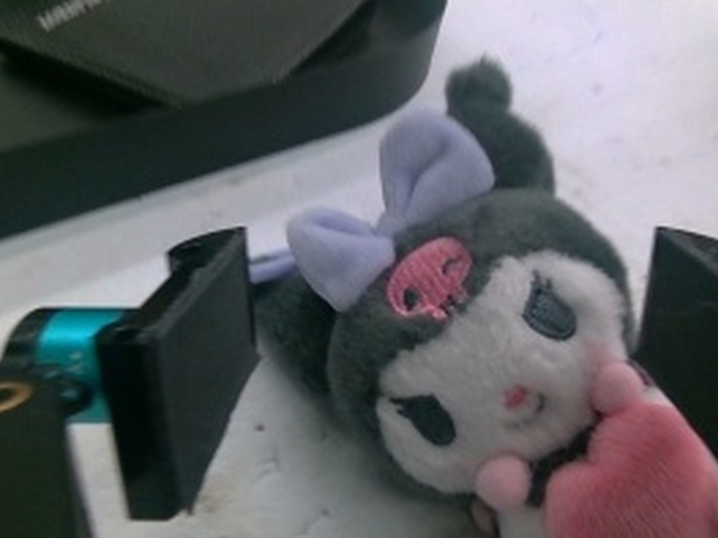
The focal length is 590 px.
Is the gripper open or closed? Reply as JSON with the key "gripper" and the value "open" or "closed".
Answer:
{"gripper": "open"}
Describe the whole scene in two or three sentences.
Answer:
A plush toy with a dark hood, a white face, a lilac bow and a pink skull emblem lies on a white surface, with a fuzzy pink heart at its front. Black gripper jaws show at the left and right, with a shiny teal part beside the left one. A large dark object with a raised rim fills the top left corner.
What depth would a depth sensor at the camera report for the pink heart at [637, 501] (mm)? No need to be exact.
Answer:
96
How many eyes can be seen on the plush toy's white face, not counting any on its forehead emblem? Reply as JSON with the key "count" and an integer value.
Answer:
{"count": 2}
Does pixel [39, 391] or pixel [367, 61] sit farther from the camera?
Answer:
pixel [367, 61]
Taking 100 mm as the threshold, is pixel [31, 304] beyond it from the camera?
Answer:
yes
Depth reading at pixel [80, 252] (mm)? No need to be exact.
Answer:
171
